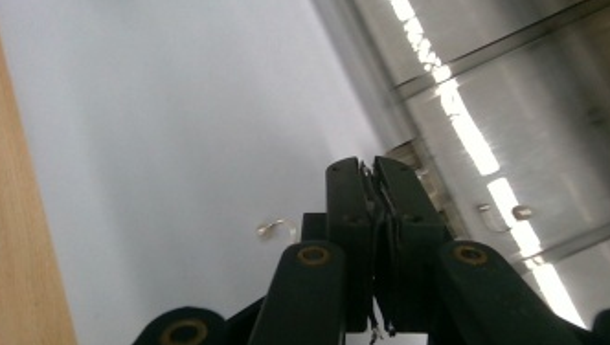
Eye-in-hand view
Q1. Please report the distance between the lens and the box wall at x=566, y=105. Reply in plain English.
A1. Somewhere near 14.0 centimeters.

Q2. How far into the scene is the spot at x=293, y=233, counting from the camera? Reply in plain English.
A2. I'd estimate 15.1 centimeters.

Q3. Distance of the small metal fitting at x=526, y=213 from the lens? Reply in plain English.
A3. The small metal fitting at x=526, y=213 sits about 13.8 centimeters away.

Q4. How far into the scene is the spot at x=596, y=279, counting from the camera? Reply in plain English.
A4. Roughly 13.1 centimeters from the viewpoint.

